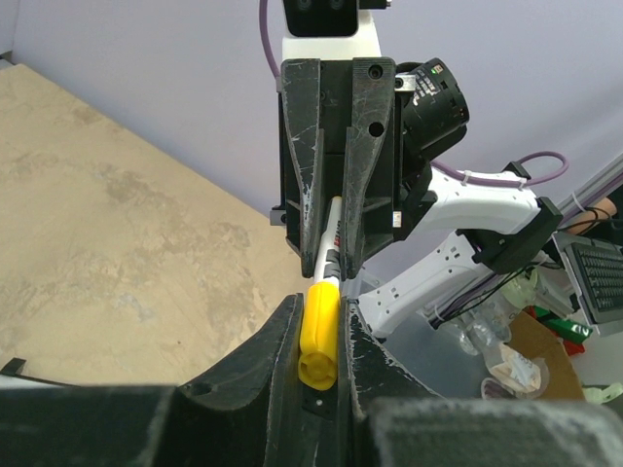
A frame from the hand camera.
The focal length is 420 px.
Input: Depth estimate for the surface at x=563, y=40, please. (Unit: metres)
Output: Depth: 0.621 metres.
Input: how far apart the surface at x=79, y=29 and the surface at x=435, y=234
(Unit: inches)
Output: Approximately 31.2 inches.
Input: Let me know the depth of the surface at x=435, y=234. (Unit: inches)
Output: It's roughly 34.7 inches from the lens.
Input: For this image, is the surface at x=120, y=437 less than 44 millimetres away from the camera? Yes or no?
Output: yes
